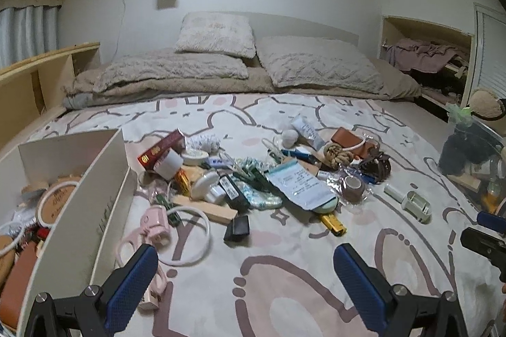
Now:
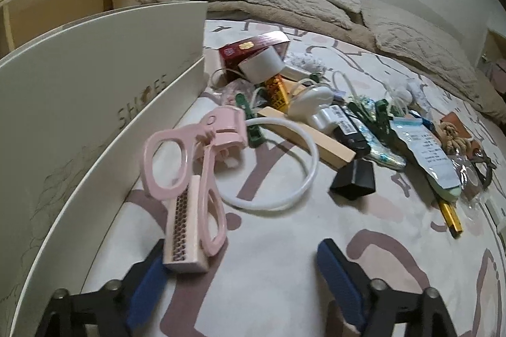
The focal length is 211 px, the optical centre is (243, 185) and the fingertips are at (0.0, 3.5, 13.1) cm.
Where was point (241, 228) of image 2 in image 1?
[177, 276]
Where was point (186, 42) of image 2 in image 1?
[116, 168]
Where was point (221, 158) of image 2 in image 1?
[157, 241]
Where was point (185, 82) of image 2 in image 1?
[123, 192]
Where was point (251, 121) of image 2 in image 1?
[169, 212]
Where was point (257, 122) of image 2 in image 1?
[173, 211]
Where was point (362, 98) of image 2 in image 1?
[246, 161]
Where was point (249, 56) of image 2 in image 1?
[159, 159]
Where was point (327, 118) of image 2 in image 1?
[215, 194]
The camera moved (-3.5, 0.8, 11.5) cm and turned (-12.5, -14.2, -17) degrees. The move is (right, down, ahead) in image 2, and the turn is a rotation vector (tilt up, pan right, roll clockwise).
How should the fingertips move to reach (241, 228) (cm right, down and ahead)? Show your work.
Match in image 1: (177, 276)
Lens distortion: too large to triangulate
Estimated depth ≈ 12.7 cm
Right of the camera = (x - centre x) × depth / focal length = (241 - 243) × 12.7 / 211 = -0.1 cm
Down from the camera = (y - centre y) × depth / focal length = (228 - 185) × 12.7 / 211 = 2.6 cm
Offset = (right, down, depth) - fingertips = (-0.1, 2.6, 12.7) - (0.0, 3.5, 13.1) = (-0.1, -0.9, -0.4) cm
Between the fingers? yes
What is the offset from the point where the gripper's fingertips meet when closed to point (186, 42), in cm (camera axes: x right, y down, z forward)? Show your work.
Match in image 1: (116, 168)
Lens distortion: too large to triangulate
Estimated depth ≈ 15.4 cm
Right of the camera ≈ -5.2 cm
Down from the camera ≈ -13.0 cm
Offset = (right, down, depth) - fingertips = (-5.2, -13.0, 15.4) - (0.0, 3.5, 13.1) = (-5.2, -16.5, 2.3) cm
Between the fingers? no
